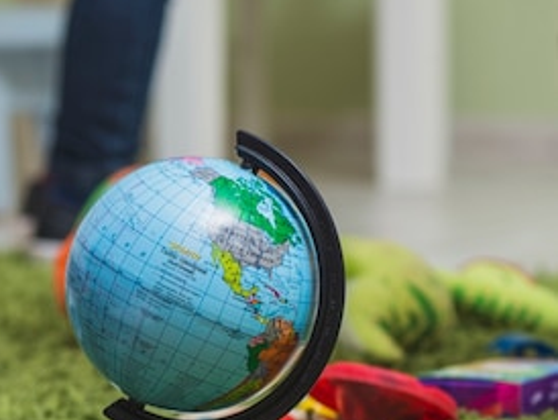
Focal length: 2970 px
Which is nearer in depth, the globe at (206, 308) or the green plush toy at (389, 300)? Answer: The globe is closer.
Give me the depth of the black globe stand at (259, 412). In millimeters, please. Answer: I'd say 1225 millimeters.
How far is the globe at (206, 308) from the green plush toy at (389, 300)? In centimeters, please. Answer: My estimate is 51.4 centimeters.
